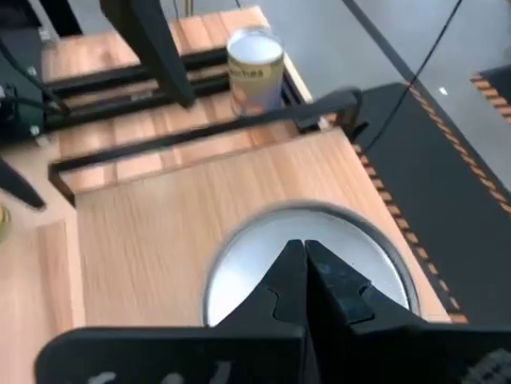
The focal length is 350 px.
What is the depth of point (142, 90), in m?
0.461
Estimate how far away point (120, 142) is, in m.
0.434
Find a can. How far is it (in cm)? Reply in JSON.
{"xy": [256, 48], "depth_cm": 38.9}
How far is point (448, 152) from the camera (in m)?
1.538
